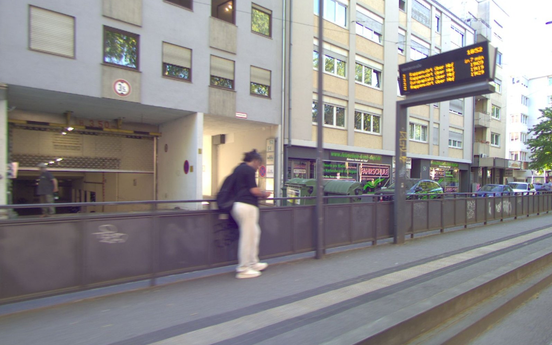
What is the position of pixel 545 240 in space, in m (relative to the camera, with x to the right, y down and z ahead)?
(5.49, 1.33, 6.73)

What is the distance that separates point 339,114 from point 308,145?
382 centimetres

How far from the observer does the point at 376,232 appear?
21.6 ft

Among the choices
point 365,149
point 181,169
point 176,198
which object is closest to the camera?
point 176,198

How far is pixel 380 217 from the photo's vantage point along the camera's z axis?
667cm

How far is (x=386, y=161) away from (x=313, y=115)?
560 centimetres

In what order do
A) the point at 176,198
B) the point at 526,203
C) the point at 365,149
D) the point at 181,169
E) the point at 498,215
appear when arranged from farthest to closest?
1. the point at 365,149
2. the point at 181,169
3. the point at 526,203
4. the point at 498,215
5. the point at 176,198

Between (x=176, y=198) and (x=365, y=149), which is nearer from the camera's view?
(x=176, y=198)

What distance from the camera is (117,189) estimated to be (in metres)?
23.7

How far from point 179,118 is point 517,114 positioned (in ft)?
212

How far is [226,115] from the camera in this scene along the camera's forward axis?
15116 mm

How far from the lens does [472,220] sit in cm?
946

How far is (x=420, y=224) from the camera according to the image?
25.2ft

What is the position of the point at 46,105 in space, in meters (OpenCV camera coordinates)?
(-8.81, -2.48, 13.61)

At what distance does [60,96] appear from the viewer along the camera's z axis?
12.1m

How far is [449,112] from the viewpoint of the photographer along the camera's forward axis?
90.3 feet

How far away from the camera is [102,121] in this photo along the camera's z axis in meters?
16.1

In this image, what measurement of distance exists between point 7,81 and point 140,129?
6753 mm

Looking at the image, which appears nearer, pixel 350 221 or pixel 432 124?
pixel 350 221

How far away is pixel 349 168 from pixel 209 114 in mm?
12489

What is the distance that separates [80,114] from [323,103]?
13841 millimetres

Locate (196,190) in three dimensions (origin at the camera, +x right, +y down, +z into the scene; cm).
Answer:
(-514, 115, 2247)

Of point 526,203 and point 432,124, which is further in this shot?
point 432,124
